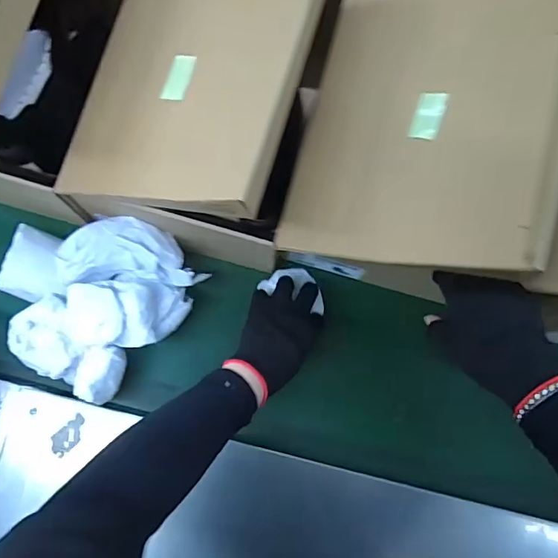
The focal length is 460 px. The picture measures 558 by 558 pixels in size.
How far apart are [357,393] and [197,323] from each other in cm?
25.3

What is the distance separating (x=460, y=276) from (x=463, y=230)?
0.05 m

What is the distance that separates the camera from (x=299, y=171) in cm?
54.1

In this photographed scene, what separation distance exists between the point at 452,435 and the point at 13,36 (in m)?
0.65

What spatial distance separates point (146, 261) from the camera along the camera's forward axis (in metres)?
0.56

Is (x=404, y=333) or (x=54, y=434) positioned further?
(x=404, y=333)

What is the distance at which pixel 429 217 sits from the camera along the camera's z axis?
48.2 centimetres

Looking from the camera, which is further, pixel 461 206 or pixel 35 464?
pixel 35 464

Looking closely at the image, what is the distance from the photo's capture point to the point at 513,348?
1.336 ft

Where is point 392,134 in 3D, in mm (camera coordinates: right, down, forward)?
(121, -150, 515)

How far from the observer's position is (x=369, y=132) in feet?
1.72

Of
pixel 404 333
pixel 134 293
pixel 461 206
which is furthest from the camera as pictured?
pixel 404 333

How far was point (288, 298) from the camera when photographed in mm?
538

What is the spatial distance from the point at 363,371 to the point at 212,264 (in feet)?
0.87

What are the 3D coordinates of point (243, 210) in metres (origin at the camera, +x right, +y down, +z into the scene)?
(-0.032, -0.059, 0.420)

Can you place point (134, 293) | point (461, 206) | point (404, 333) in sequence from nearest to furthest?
point (461, 206), point (134, 293), point (404, 333)

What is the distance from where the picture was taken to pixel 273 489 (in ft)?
2.06

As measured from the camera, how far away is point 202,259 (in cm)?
62.7

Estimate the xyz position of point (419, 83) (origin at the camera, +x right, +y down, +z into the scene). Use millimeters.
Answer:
(145, -198, 508)

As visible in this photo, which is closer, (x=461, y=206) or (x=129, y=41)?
(x=461, y=206)

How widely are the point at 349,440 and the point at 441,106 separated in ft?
1.45

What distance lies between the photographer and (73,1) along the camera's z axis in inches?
27.16

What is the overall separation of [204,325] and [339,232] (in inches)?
9.53
